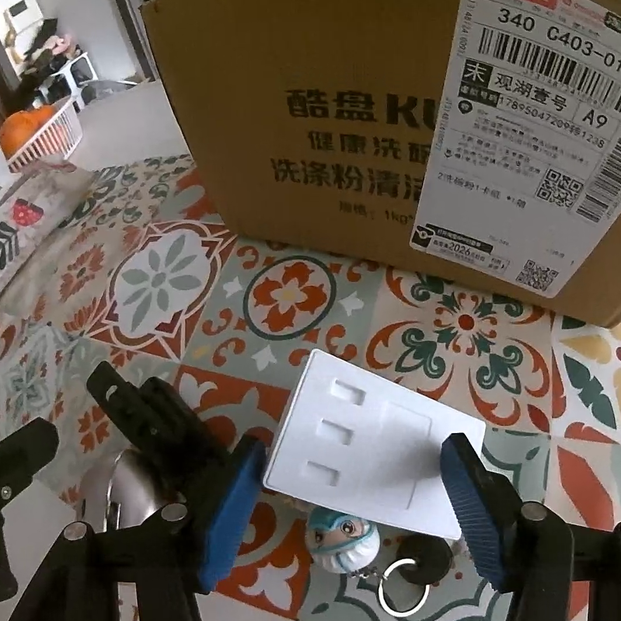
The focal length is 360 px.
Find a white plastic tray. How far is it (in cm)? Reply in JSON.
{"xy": [377, 449], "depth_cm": 11.6}
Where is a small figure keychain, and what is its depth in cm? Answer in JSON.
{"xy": [345, 543], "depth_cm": 10.9}
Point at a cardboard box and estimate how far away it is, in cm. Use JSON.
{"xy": [348, 140], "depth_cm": 12.2}
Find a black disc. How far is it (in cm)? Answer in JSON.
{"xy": [426, 560], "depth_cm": 12.1}
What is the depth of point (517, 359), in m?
0.160
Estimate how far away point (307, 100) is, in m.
0.110
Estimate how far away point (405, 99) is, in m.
0.098
